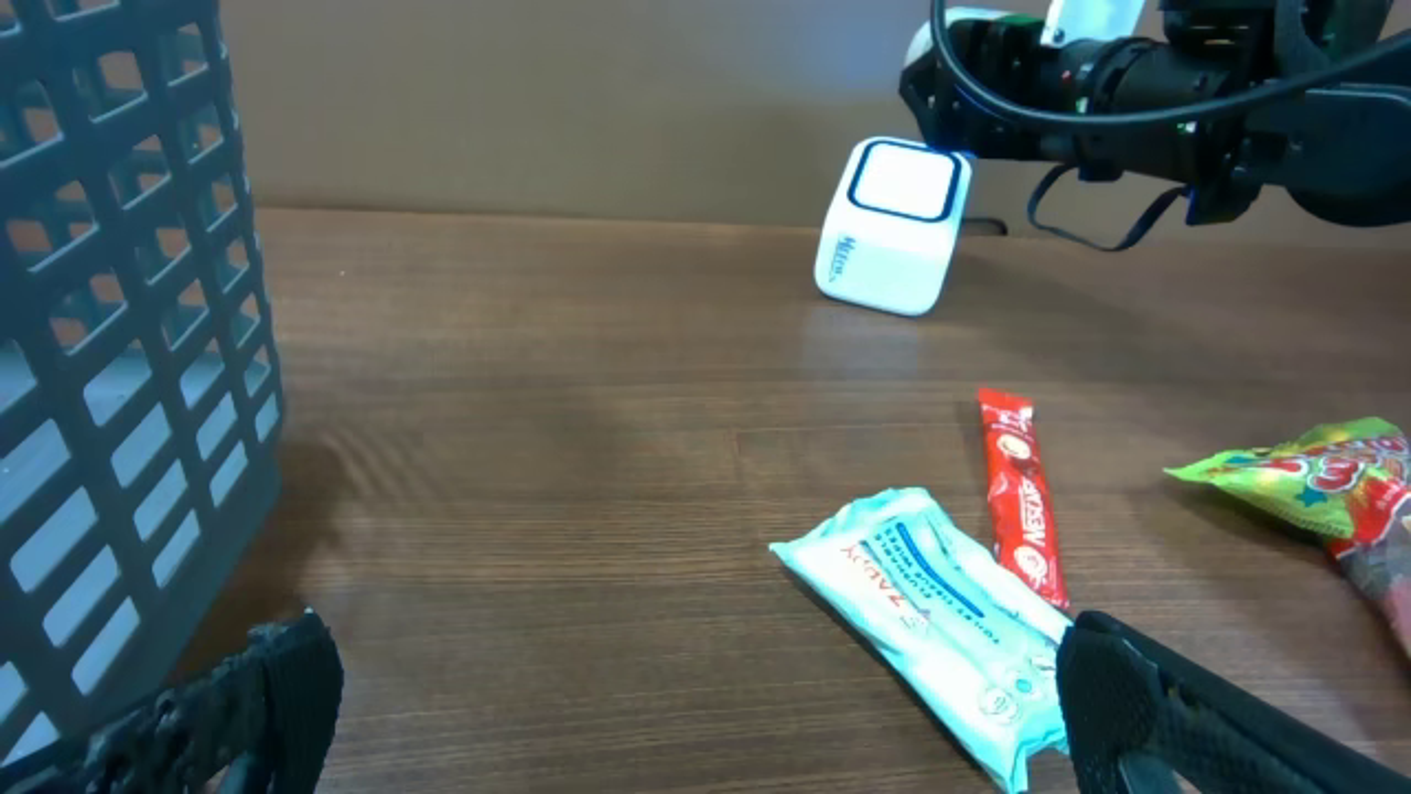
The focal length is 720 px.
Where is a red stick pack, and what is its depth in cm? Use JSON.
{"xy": [1021, 508], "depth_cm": 34.4}
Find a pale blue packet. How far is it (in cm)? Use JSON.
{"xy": [949, 614], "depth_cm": 27.3}
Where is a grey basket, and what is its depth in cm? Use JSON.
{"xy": [139, 362], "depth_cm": 21.4}
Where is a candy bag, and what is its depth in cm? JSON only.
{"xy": [1295, 477], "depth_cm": 34.5}
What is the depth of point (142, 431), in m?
0.213
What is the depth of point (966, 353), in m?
0.476
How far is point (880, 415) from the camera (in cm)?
41.4
